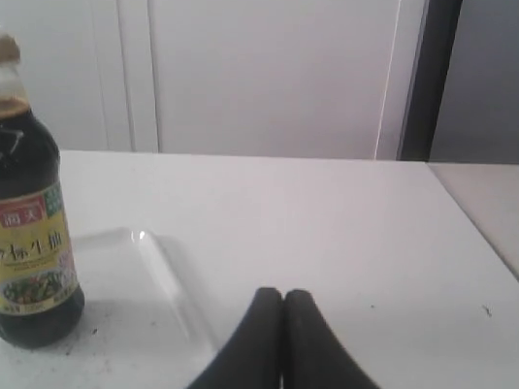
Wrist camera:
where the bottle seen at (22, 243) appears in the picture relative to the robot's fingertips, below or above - Above.
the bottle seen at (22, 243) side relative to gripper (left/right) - Left.
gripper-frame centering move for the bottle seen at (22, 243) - 18cm to the left and 8cm down.
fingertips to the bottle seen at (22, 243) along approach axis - 20cm.
